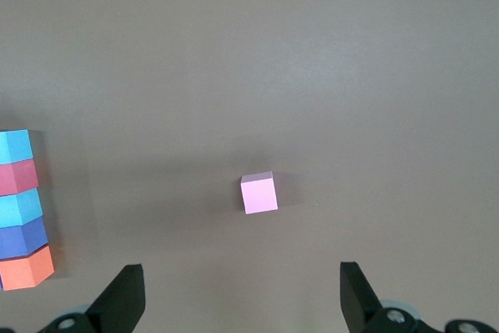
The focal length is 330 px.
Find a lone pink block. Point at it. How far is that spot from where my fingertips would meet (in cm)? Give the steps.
Where the fingertips would meet: at (242, 268), depth ≈ 16.4 cm
Lone pink block: at (258, 193), depth ≈ 61.1 cm
Ahead = object depth - fingertip depth = 61.1 - 16.4 = 44.7 cm
Right of the fingertips ≈ 0.0 cm
Down from the fingertips ≈ 2.4 cm
Total distance = √(ahead² + right² + down²) = √(44.7² + 0.0² + 2.4²) = 44.8 cm
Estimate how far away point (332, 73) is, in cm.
64.0
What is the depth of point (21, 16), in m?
0.636
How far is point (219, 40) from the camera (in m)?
0.635
